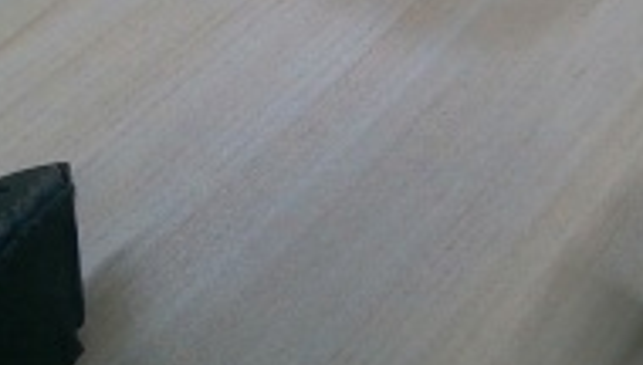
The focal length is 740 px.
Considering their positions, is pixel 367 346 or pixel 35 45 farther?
pixel 35 45

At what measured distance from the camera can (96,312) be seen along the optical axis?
0.104 metres

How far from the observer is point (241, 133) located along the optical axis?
11.7 centimetres

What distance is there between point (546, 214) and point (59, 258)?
7.0 cm

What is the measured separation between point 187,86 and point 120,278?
3.4 centimetres

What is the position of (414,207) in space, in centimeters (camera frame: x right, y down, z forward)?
(1.4, 0.4, 11.2)

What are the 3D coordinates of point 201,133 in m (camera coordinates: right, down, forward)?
(-0.019, -0.008, 0.117)

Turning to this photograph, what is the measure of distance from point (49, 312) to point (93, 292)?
0.98 inches

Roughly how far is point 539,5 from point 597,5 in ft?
0.034

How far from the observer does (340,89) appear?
12.1 cm

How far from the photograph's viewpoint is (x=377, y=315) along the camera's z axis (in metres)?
0.104

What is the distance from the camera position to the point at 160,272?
0.106m

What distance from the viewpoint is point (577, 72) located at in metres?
0.123

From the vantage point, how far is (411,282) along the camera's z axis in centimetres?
10.6

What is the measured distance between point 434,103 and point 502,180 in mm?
17

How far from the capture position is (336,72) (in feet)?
0.400

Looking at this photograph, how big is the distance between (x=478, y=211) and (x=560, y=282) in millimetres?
15

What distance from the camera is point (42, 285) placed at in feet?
0.259

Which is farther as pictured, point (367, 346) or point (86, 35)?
point (86, 35)

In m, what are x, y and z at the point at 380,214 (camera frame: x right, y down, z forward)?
(0.009, 0.005, 0.111)
